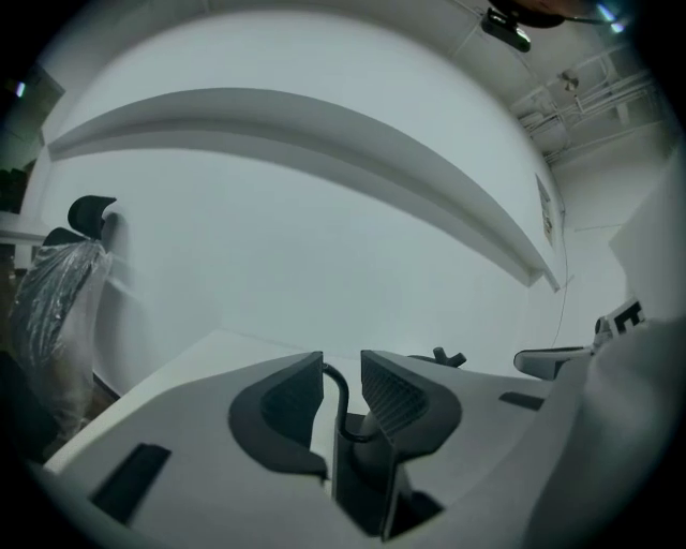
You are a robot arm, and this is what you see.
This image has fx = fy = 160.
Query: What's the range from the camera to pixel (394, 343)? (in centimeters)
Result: The camera is 56.6 cm from pixel (394, 343).
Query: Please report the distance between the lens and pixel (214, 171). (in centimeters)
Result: Pixel (214, 171) sits about 41.9 cm away.
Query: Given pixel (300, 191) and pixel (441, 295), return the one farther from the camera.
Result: It would be pixel (441, 295).
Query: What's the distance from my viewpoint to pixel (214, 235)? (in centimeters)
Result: Looks like 42.9 cm.
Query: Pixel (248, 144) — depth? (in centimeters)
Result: About 44.2 cm.
